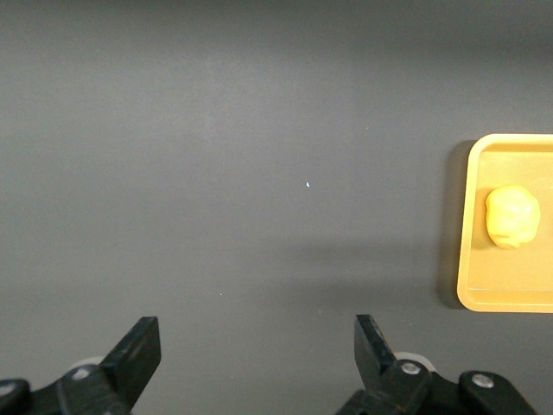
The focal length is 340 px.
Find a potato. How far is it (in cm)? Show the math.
Position in the image: (511, 217)
Opposite edges: (513, 185), (513, 248)
Size in pixels = 248 − 185 = 63 px
Physical size ≈ 9.0 cm
Distance from the camera = focal length × physical size ÷ size in pixels = 340 × 9.0 ÷ 63 = 48.6 cm
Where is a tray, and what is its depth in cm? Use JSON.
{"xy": [466, 217], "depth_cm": 48.9}
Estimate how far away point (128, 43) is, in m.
0.488
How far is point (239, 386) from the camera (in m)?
0.556
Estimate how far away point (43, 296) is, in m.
0.541
